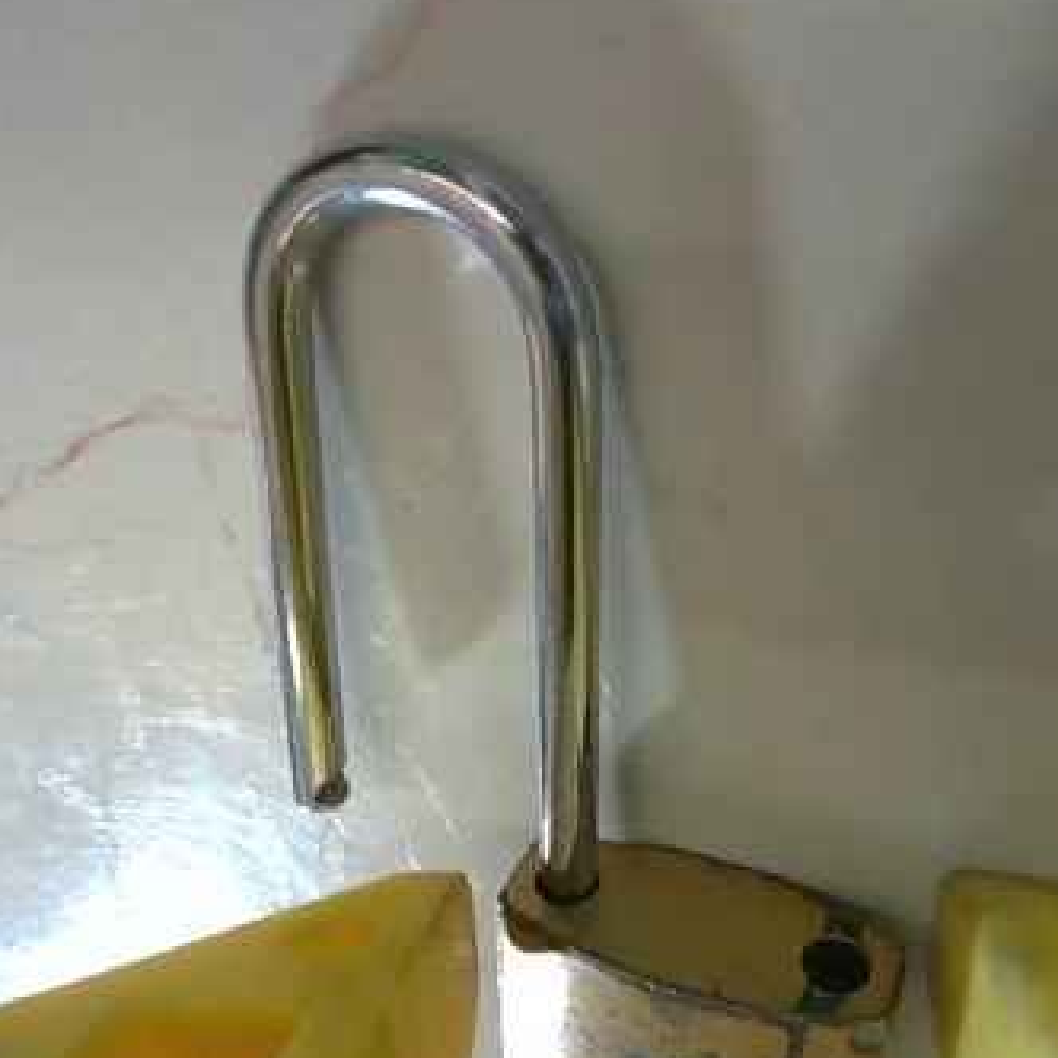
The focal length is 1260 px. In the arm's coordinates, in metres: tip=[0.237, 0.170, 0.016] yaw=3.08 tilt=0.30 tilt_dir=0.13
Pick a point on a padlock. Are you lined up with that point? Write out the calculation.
Padlock: pixel (696, 1037)
Going straight down, the gripper lands at: (712, 935)
Gap right in the picture ~ 0.002 m
Gap up in the picture ~ 0.002 m
Picture right, in the arm's axes = (cos(yaw), sin(yaw)) = (cos(3.08), sin(3.08)) = (-0.998, 0.062)
Picture up, in the arm's axes = (-sin(yaw), cos(yaw)) = (-0.062, -0.998)
Move = gap right * picture right + gap up * picture up = 0.002 * (-0.998, 0.062) + 0.002 * (-0.062, -0.998) = (-0.002, -0.002) m
Goal = tip + move = (0.237, 0.170) + (-0.002, -0.002) = (0.235, 0.168) m
Distance to move = sqrt((-0.002)**2 + (-0.002)**2) = 0.003 m
Lined up (within 0.02 m)? 0.003 < 0.02, so yes
